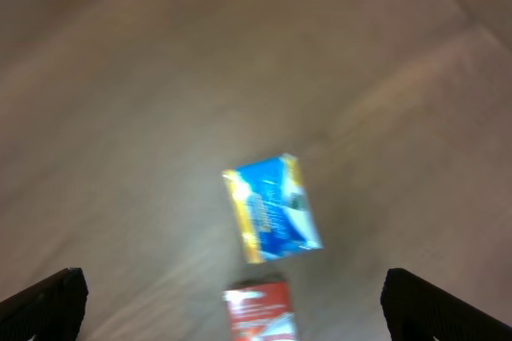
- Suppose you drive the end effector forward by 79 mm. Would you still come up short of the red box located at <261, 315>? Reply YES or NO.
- YES
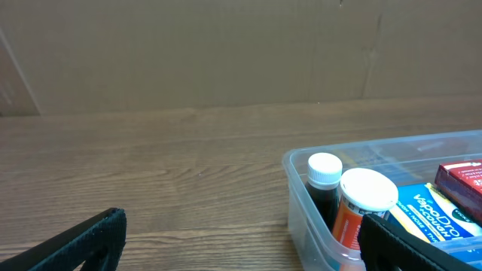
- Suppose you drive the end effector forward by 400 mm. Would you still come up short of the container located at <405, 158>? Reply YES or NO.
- NO
